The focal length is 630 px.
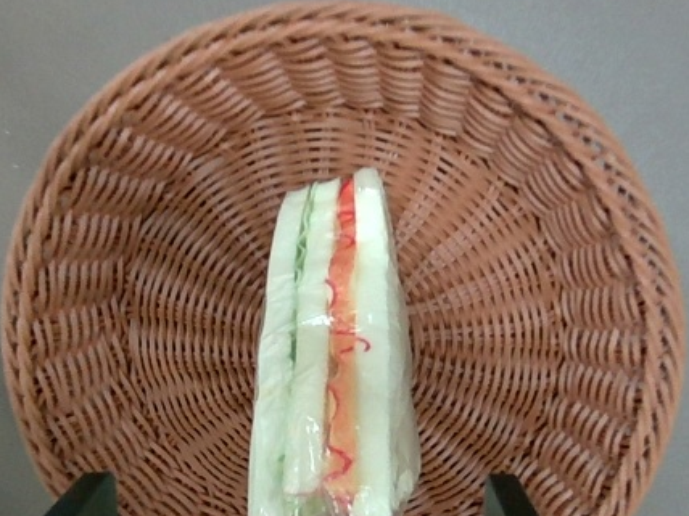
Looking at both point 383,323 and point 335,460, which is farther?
point 383,323

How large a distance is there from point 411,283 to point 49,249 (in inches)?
6.47

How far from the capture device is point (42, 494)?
34.9cm

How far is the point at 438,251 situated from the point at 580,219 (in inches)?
2.54

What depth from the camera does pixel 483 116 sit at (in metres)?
0.264

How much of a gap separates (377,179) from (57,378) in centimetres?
17.7

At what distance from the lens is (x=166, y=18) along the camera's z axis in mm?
308

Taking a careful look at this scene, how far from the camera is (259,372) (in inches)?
8.98

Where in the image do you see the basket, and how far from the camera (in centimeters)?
(156, 211), 31.0 centimeters

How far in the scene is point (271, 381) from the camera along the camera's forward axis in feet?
0.727

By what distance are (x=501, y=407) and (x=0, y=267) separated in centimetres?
27.0

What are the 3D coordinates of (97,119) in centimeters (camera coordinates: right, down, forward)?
(-10.2, -5.7, 26.1)

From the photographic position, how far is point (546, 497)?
285mm

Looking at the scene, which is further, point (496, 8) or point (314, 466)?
point (496, 8)

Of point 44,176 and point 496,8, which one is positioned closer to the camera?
point 44,176

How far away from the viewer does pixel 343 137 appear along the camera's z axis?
0.293 m

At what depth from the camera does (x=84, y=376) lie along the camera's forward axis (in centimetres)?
30.2

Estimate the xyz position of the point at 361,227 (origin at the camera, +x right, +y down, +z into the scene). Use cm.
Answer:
(0.7, -1.2, 25.2)
